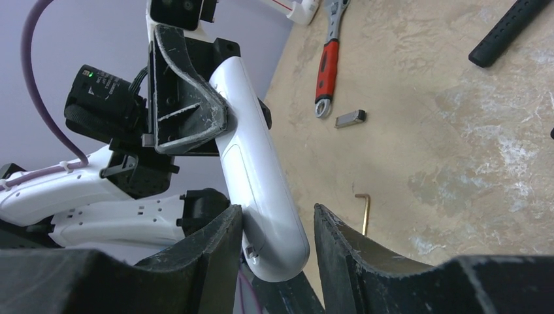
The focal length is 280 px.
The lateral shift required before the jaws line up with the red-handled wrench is 0.07 m right.
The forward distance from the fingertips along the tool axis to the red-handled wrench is 0.29 m.
